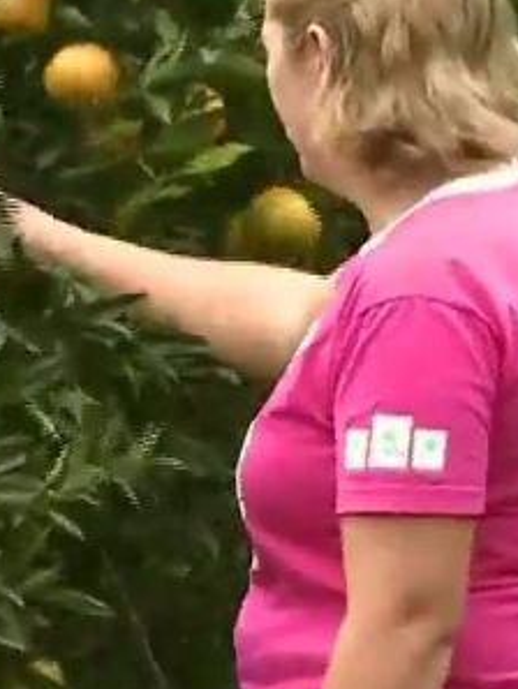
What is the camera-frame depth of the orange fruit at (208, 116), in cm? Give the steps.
Opposite edges: (209, 85), (209, 140)
True size across the line of sight ≈ 5.2 cm
Size in pixels = 140 - 85 = 55 px
Focal length ≈ 7150 px
Distance = focal length · true size / size in pixels = 7150 · 5.2 / 55 = 676.0 cm
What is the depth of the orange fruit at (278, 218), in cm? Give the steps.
Opposite edges: (244, 224), (322, 224)
True size across the line of sight ≈ 7.6 cm
Size in pixels = 322 - 244 = 78 px
Distance = focal length · true size / size in pixels = 7150 · 7.6 / 78 = 696.7 cm
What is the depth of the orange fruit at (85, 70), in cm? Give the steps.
Opposite edges: (42, 75), (120, 75)
True size across the line of sight ≈ 7.4 cm
Size in pixels = 120 - 42 = 78 px
Distance = focal length · true size / size in pixels = 7150 · 7.4 / 78 = 678.3 cm
